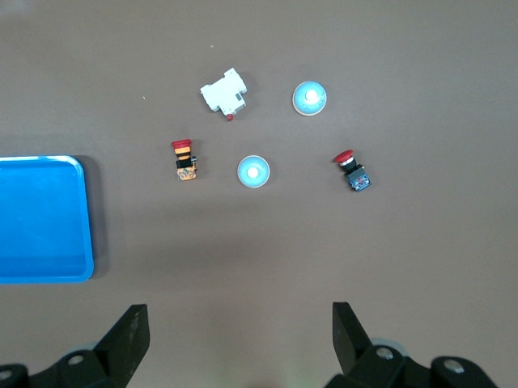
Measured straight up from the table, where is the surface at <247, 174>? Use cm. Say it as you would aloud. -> three centimetres
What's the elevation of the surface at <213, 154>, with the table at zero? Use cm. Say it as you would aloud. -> zero centimetres
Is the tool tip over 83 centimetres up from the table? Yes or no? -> no
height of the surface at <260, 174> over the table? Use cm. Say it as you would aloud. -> three centimetres
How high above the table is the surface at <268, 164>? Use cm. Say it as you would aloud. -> two centimetres
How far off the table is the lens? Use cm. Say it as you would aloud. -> sixty-three centimetres
